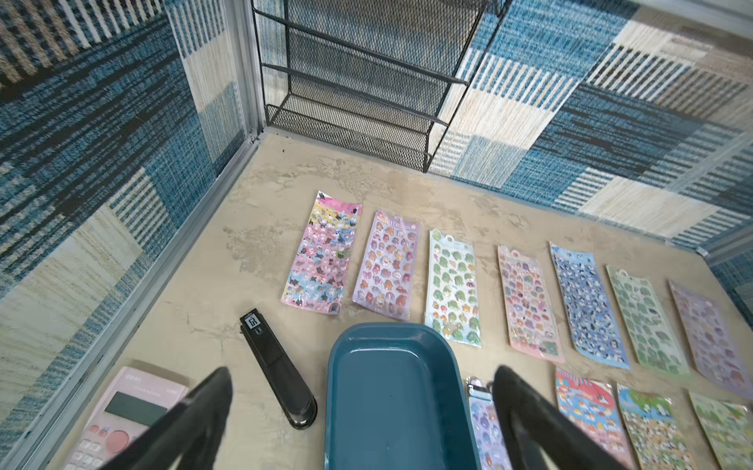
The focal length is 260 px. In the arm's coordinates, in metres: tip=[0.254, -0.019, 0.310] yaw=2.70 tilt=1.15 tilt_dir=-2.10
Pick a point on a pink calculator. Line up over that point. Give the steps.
Pink calculator: at (122, 410)
Where the gripper would land: (317, 429)
Offset right in the image ≈ -0.215 m
Offset up in the image ≈ 0.013 m
Image right, in the arm's axes = (cos(yaw), sin(yaw)) = (cos(2.70), sin(2.70)) = (-0.904, 0.427)
Image up, in the arm's axes = (-sin(yaw), cos(yaw)) = (-0.427, -0.904)
Move = offset right × image right + offset up × image up = -0.215 × (-0.904, 0.427) + 0.013 × (-0.427, -0.904) = (0.189, -0.104) m
Goal = tip + move = (0.254, -0.019) + (0.189, -0.104) = (0.443, -0.123) m
Length of the move = √(0.189² + (-0.104)²) = 0.216 m
Lined up before moving (within 0.02 m)? 0.216 ≥ 0.02, so no
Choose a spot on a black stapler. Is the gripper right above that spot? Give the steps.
Black stapler: at (281, 374)
Where the gripper would land: (317, 429)
Offset right in the image ≈ -0.048 m
Offset up in the image ≈ 0.044 m
Image right, in the arm's axes = (cos(yaw), sin(yaw)) = (cos(2.70), sin(2.70)) = (-0.904, 0.427)
Image up, in the arm's axes = (-sin(yaw), cos(yaw)) = (-0.427, -0.904)
Move = offset right × image right + offset up × image up = -0.048 × (-0.904, 0.427) + 0.044 × (-0.427, -0.904) = (0.025, -0.060) m
Goal = tip + move = (0.254, -0.019) + (0.025, -0.060) = (0.279, -0.079) m
Length of the move = √(0.025² + (-0.060)²) = 0.065 m
Lined up (within 0.02 m)? 0.065 ≥ 0.02, so no
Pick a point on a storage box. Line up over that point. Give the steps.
Storage box: at (399, 398)
Where the gripper would land: (317, 429)
Offset right in the image ≈ 0.107 m
Offset up in the image ≈ 0.032 m
Image right, in the arm's axes = (cos(yaw), sin(yaw)) = (cos(2.70), sin(2.70)) = (-0.904, 0.427)
Image up, in the arm's axes = (-sin(yaw), cos(yaw)) = (-0.427, -0.904)
Move = offset right × image right + offset up × image up = 0.107 × (-0.904, 0.427) + 0.032 × (-0.427, -0.904) = (-0.110, 0.017) m
Goal = tip + move = (0.254, -0.019) + (-0.110, 0.017) = (0.144, -0.002) m
Length of the move = √((-0.110)² + 0.017²) = 0.111 m
Lined up before moving (within 0.02 m)? 0.111 ≥ 0.02, so no
